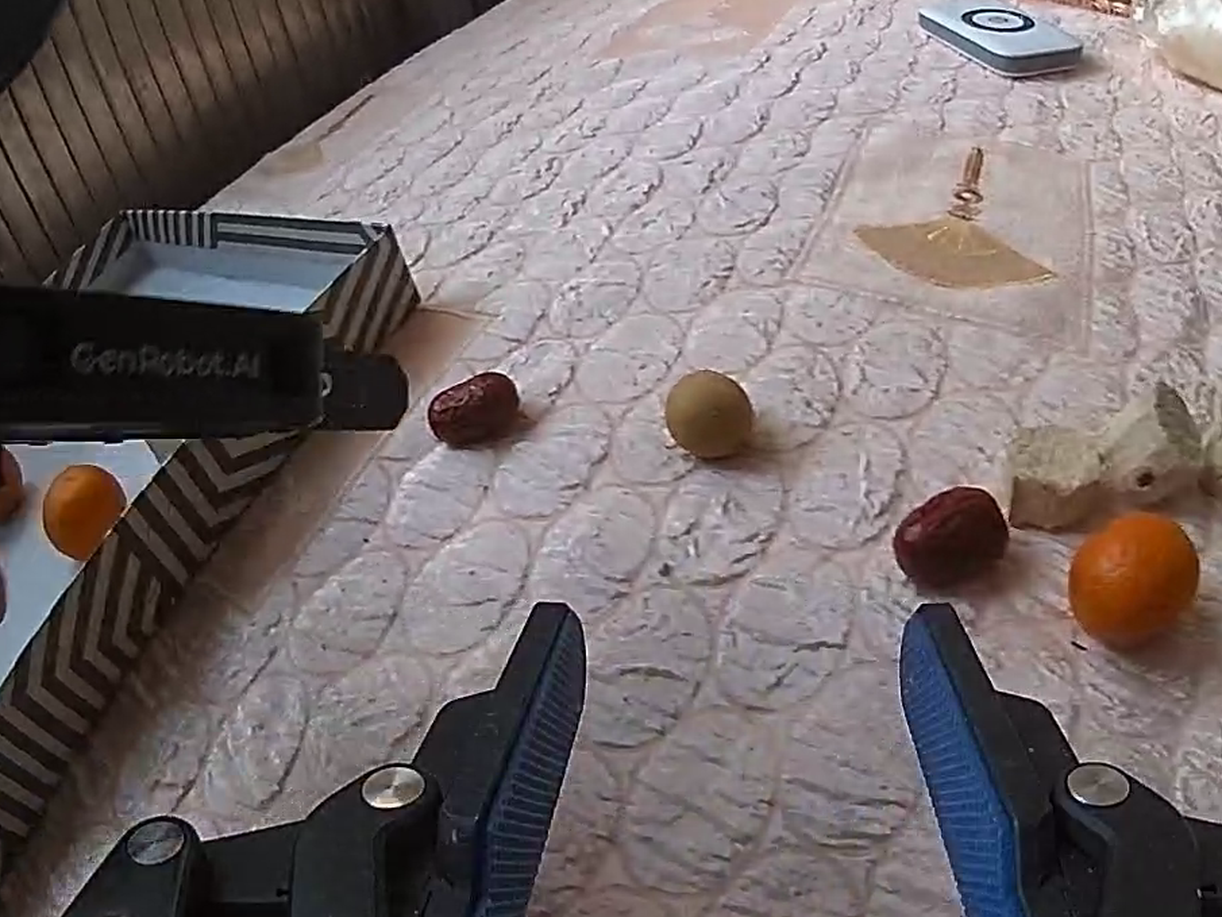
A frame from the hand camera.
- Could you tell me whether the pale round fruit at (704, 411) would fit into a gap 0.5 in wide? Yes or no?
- no
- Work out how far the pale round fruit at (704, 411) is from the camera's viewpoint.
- 22.6 cm
